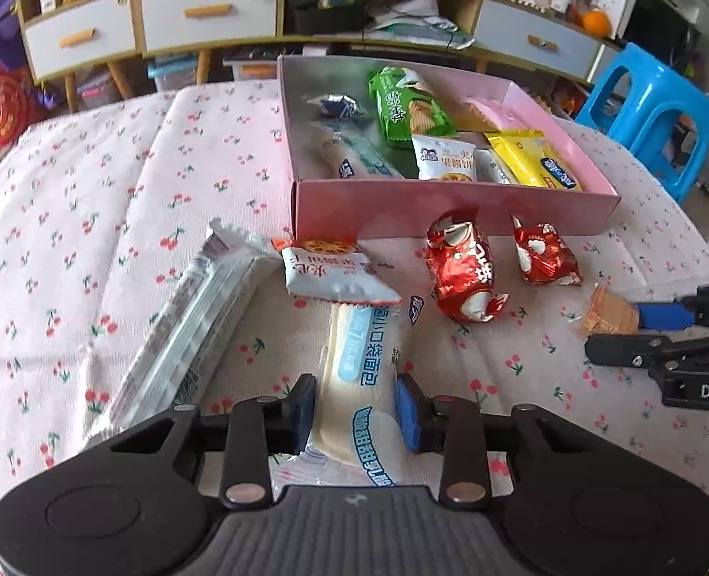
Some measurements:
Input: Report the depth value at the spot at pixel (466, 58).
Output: 0.948 m.
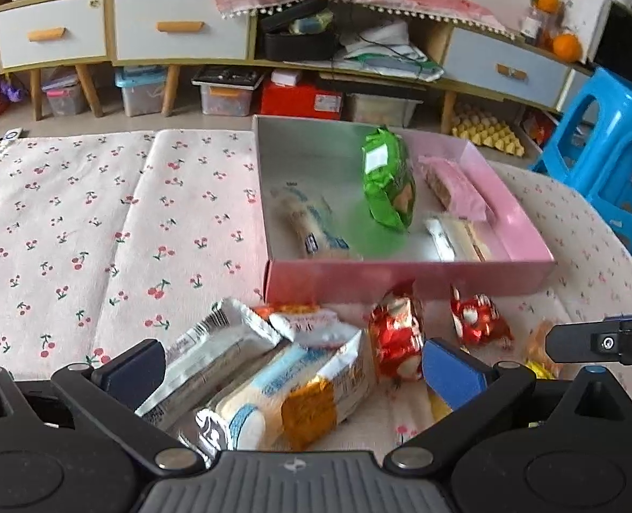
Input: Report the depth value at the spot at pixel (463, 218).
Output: 0.375 m.
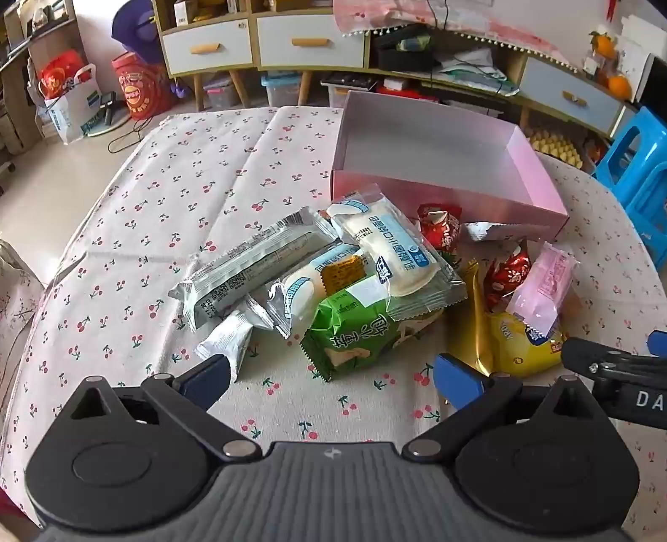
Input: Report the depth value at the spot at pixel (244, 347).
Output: 0.207 m.
